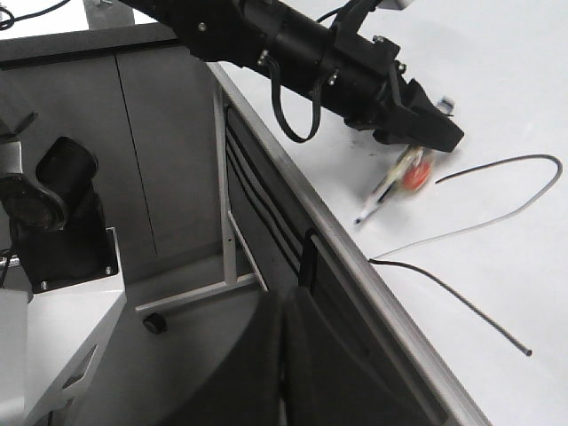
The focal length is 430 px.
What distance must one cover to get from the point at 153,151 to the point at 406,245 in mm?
825

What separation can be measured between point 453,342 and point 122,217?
1.00 m

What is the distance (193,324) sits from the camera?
132.3cm

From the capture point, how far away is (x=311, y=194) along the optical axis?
1.608ft

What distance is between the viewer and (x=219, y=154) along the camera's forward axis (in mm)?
955

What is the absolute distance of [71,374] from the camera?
18.77 inches

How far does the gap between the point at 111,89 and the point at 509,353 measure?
885mm

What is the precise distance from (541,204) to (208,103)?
2.792ft

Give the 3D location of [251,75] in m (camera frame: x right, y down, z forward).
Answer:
(-0.055, -0.195, 0.664)

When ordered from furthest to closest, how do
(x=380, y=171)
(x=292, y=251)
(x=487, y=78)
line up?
(x=292, y=251) → (x=380, y=171) → (x=487, y=78)

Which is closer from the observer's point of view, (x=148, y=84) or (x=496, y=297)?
(x=496, y=297)

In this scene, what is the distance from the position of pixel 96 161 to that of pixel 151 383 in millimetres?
909

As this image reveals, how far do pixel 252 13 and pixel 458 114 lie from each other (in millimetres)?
204

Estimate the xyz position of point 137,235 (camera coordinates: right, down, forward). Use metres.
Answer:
(-0.423, 0.090, 1.226)

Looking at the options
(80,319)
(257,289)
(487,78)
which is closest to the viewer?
(487,78)

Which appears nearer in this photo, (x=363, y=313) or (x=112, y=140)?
(x=363, y=313)

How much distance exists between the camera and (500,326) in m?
0.31

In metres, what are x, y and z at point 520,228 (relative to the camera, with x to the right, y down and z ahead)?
(0.172, 0.018, 0.324)

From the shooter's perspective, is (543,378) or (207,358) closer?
(543,378)

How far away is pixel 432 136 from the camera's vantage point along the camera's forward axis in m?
0.35

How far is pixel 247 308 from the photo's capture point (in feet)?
4.47

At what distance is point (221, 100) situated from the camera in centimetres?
80.1

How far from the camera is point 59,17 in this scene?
33.60 inches
